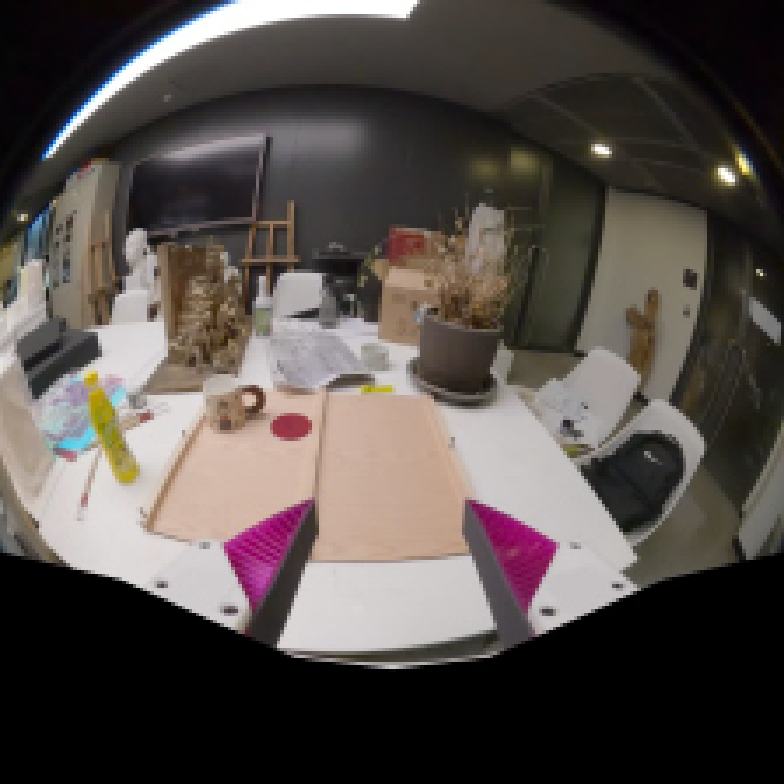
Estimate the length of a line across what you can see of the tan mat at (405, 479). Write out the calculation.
Physical size: about 26.2 cm
Edge pixels: (319, 476), (463, 482)
Size in pixels = sqrt((463 - 319)^2 + (482 - 476)^2) = 144 px
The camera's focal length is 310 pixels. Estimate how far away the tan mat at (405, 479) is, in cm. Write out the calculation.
Depth = focal length * physical size / size in pixels = 310 * 26.2 / 144 = 56.4 cm
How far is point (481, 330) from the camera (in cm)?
73.7
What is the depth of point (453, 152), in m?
2.171
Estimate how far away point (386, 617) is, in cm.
31.4
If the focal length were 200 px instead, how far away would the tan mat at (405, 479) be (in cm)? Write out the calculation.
Depth = focal length * physical size / size in pixels = 200 * 26.2 / 144 = 36.4 cm
